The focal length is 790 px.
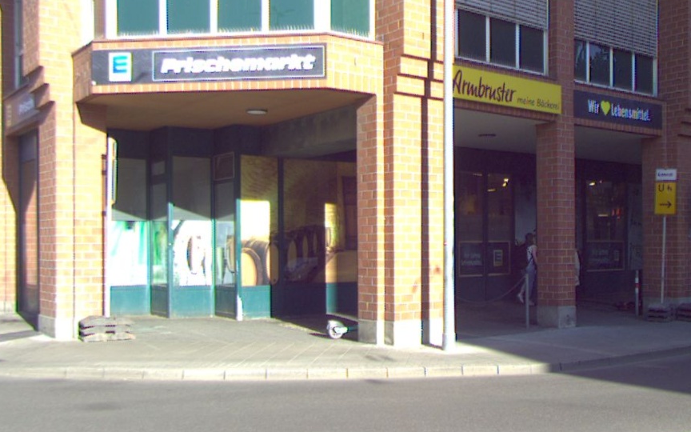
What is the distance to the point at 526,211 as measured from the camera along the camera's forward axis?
63.9 feet

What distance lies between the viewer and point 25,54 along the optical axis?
1296 centimetres

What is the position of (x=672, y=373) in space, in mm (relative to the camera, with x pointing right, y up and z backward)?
(4100, -1894, -9756)

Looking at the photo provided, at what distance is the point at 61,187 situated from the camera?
1256 centimetres

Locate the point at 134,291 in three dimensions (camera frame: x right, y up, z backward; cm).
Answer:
(-409, -142, -1556)

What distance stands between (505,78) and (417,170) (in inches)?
104

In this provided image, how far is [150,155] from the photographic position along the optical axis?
15723 mm

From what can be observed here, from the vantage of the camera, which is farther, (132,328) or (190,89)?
(132,328)

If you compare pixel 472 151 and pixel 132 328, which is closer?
pixel 132 328

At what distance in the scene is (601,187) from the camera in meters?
29.3

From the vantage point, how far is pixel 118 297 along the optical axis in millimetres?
15375

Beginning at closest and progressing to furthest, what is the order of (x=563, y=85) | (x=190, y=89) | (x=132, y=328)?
(x=190, y=89)
(x=132, y=328)
(x=563, y=85)

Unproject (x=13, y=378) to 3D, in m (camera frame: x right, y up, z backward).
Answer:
(-3.97, -1.88, -9.61)

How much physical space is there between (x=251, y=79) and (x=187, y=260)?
16.1ft

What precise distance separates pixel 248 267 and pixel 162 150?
269 centimetres

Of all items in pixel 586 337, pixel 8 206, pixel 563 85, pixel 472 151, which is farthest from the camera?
pixel 472 151

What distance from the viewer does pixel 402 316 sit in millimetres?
11653

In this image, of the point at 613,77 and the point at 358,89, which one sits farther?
the point at 613,77

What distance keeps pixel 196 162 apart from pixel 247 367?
28.2 ft

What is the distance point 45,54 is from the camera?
12.5 m

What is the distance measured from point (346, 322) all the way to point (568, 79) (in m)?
5.85

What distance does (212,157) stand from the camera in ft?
51.0

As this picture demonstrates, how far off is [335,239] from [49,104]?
5.95 m
